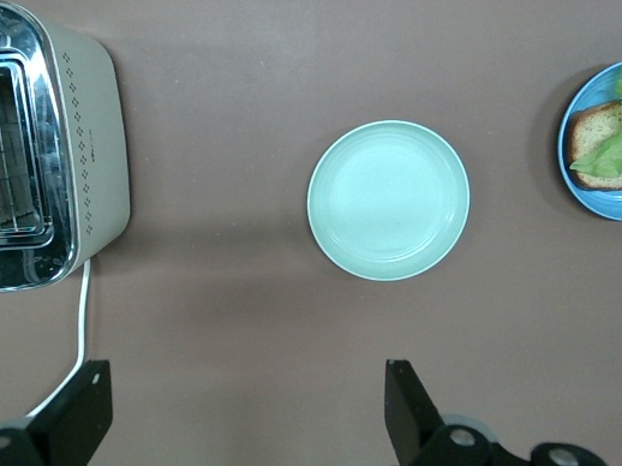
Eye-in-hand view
Which way across the photo must the green plate seen at (388, 195) be dragged so that it reaches the toaster? Answer right or left.
Answer: left
Would getting the green plate seen at (388, 195) to the toaster involve moving it closer to the camera or farther from the camera?
Answer: closer
robot gripper, avoid the green plate seen at (388, 195): which vertical image direction?
Answer: down
